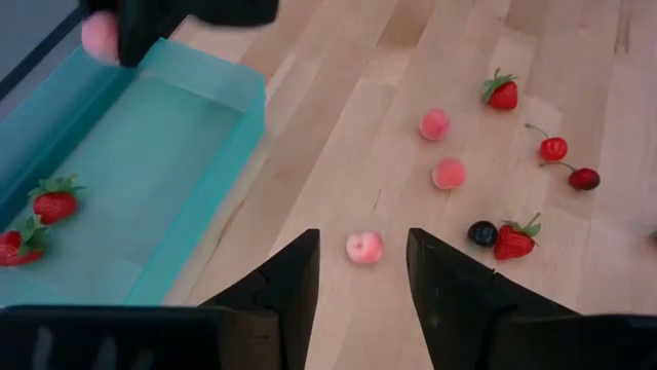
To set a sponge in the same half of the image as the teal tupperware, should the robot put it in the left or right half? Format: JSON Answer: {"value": "left"}
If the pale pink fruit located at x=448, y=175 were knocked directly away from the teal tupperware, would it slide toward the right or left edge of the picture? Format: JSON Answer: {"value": "right"}
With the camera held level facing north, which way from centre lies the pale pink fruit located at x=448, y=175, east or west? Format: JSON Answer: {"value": "east"}
